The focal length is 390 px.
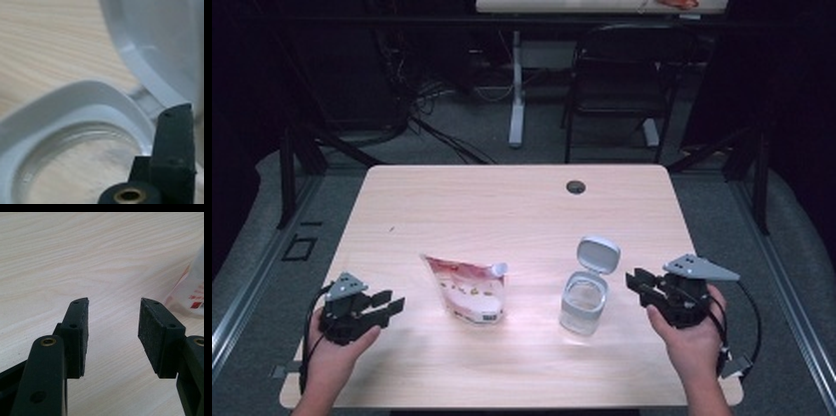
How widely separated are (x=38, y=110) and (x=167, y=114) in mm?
100

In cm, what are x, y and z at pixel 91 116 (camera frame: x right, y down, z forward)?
(-0.4, 0.7, 19.7)

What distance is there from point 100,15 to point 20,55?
91 mm

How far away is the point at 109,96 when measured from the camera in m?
0.191

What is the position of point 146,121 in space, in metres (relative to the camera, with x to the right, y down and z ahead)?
(0.020, 0.009, 0.172)

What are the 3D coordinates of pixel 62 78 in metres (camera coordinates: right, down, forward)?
(-0.033, -0.021, 0.364)

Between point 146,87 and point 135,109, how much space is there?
0.036 ft

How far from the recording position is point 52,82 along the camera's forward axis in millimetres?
363

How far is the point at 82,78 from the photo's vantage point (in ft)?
1.171

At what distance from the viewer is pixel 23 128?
0.195m

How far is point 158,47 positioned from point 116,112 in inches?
1.71

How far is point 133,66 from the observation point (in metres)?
0.184

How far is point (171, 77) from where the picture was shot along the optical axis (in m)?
0.165

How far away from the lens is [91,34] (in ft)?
1.309

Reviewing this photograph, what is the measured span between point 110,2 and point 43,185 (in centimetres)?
15.8

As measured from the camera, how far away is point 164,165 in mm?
76

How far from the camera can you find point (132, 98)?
0.586 ft
